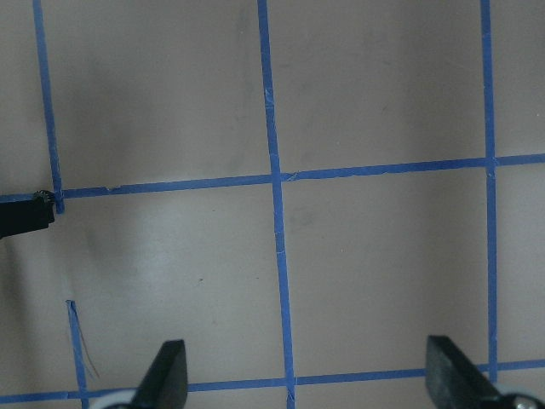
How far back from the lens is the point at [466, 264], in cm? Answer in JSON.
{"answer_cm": 45.4}

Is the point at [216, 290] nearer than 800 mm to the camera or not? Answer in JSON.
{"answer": true}

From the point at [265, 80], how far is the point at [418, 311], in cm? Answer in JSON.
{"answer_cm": 31.5}

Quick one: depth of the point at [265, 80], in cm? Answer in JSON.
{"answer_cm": 43.2}

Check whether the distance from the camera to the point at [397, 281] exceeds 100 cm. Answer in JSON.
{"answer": false}

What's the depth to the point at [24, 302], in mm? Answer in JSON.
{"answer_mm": 461}

